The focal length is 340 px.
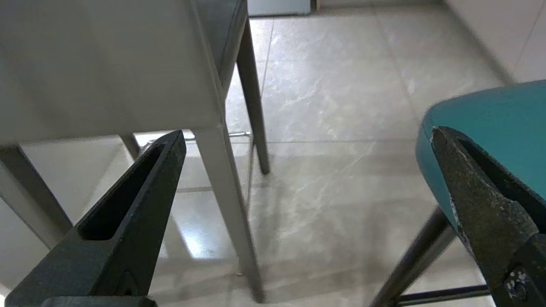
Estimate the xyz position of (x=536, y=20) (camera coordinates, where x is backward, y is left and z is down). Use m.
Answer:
(-1.019, -0.837, -0.422)

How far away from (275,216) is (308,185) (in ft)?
0.471

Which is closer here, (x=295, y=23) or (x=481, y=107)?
(x=481, y=107)

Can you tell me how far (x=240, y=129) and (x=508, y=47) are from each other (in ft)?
3.365

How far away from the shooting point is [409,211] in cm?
90.1

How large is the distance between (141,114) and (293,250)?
579 millimetres

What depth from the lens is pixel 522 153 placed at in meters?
0.242

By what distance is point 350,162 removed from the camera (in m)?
1.061

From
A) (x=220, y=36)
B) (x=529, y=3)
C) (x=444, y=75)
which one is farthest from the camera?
(x=444, y=75)

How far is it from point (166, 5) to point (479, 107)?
0.302m

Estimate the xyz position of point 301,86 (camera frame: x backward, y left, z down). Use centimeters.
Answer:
(-139.1, -11.8, -27.9)

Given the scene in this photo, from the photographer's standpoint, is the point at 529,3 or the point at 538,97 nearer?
the point at 538,97

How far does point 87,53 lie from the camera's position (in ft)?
1.143

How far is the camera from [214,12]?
0.600 m

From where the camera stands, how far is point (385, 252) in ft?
2.709

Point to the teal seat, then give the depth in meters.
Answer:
[527, 133], 0.256 meters

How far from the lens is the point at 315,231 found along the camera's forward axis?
0.890 m

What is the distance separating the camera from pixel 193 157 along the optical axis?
3.749ft
